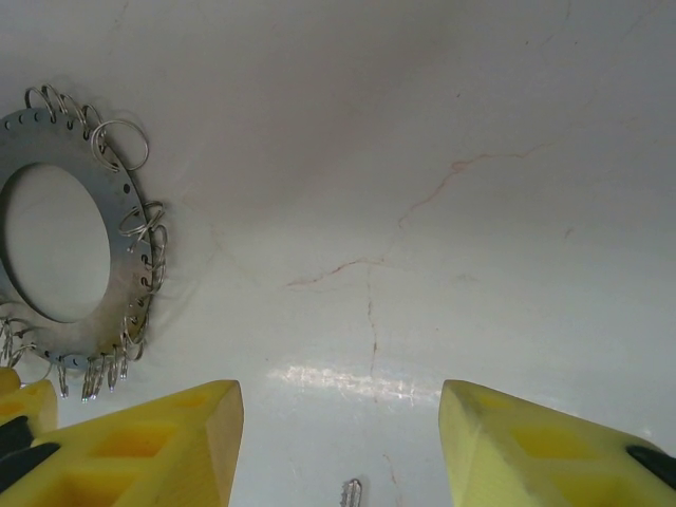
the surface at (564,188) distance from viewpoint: 5.3 inches.
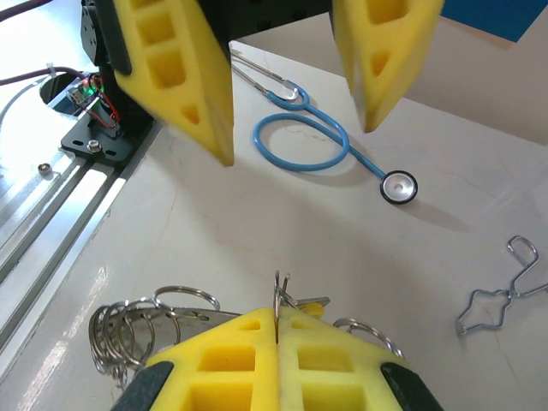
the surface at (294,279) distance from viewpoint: 12.8 inches.
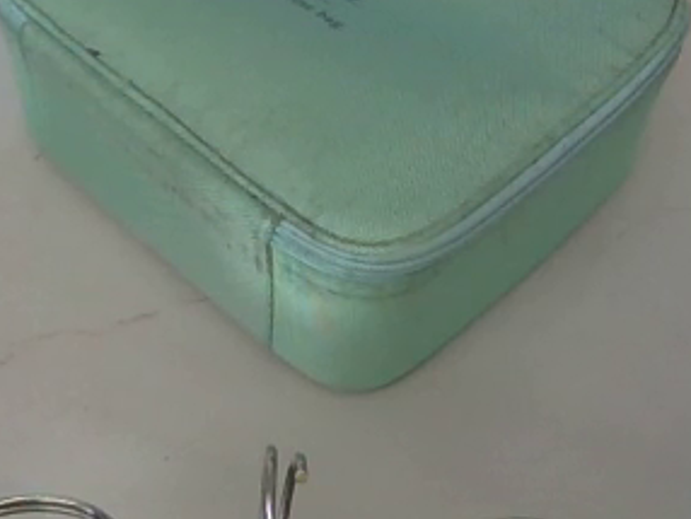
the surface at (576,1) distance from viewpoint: 16.4 inches.
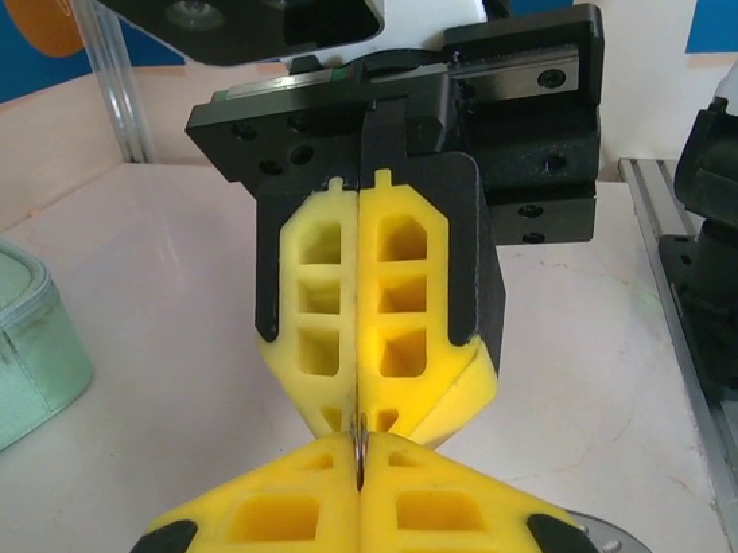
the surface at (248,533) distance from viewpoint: 2.8 inches.
